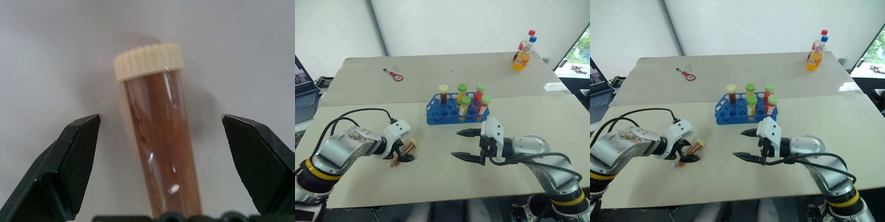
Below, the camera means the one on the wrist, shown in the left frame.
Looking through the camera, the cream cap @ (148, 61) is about 0.084 m away.
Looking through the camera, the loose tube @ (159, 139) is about 0.088 m away.
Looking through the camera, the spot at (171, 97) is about 0.087 m away.
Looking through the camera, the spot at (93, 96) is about 0.108 m away.
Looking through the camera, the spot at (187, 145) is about 0.095 m away.
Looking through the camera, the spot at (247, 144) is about 0.079 m away.
